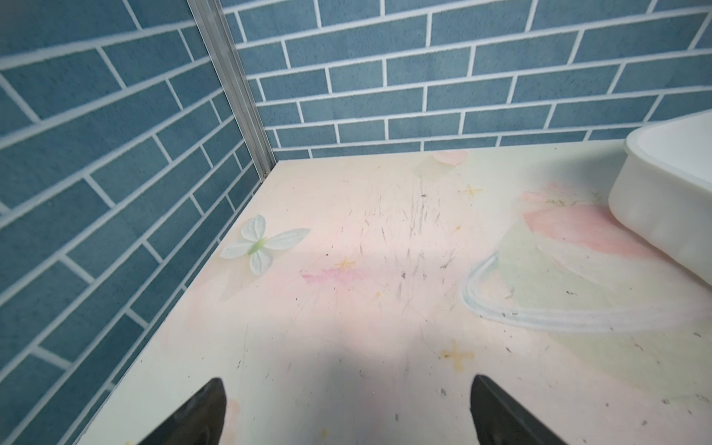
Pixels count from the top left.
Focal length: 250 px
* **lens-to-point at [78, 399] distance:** 24.5cm
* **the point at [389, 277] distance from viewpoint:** 25.9cm
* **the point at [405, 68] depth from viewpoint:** 38.0cm
